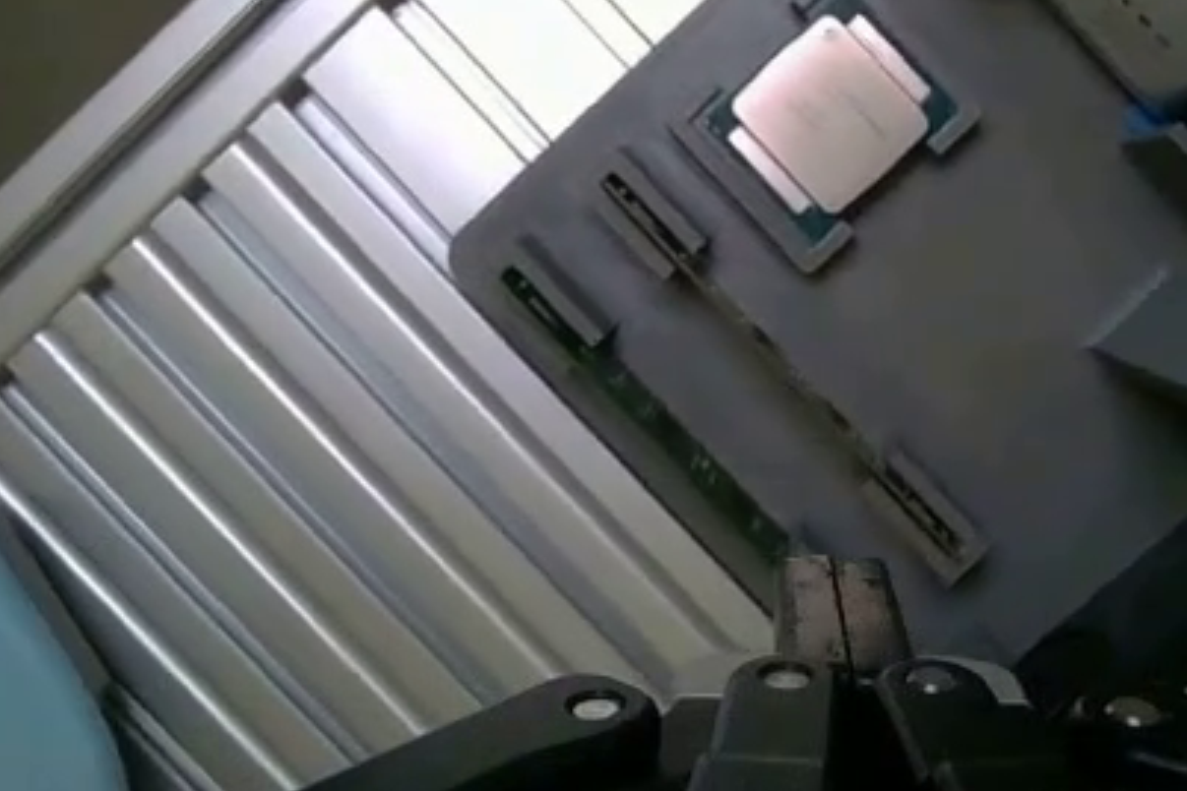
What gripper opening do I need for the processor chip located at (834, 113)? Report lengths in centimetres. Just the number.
4.9

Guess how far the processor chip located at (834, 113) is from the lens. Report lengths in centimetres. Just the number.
30.9

